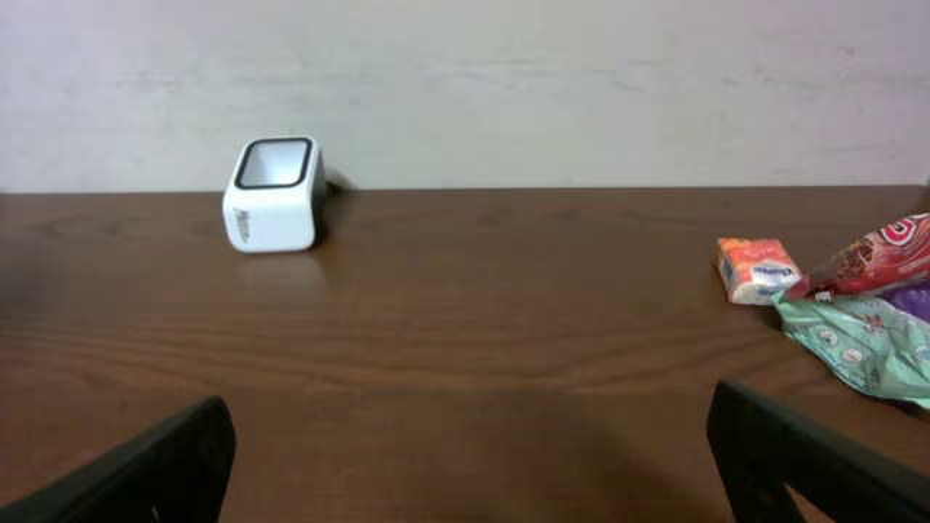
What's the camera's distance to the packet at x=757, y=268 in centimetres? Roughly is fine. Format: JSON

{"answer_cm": 39}

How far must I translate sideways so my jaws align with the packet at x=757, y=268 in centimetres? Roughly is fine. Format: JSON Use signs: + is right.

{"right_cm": 25}

